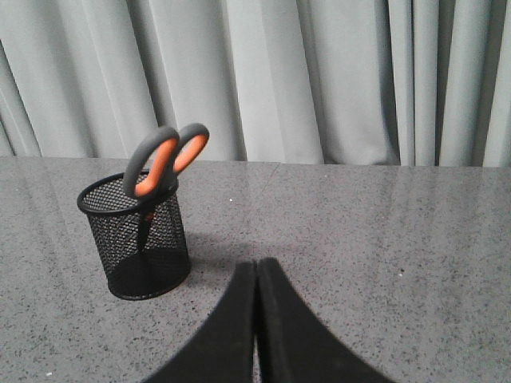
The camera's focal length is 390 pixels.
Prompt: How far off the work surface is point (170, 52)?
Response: It's 18.0 centimetres up.

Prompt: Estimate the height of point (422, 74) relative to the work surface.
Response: Its height is 12.6 centimetres.

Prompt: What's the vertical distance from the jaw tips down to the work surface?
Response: The drop is 16.2 centimetres.

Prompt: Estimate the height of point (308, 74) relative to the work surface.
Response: Its height is 13.3 centimetres.

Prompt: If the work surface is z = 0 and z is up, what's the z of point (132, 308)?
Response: It's 0.0 centimetres up.

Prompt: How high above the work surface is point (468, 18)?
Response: It's 19.6 centimetres up.

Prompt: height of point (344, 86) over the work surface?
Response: It's 11.1 centimetres up.

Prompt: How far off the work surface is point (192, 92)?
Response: It's 11.6 centimetres up.

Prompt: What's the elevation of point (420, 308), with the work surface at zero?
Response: It's 0.0 centimetres up.

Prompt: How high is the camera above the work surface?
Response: The camera is at 24.0 centimetres.

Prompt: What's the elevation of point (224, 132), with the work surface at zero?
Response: It's 4.4 centimetres up.

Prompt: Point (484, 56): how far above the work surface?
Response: It's 14.4 centimetres up.

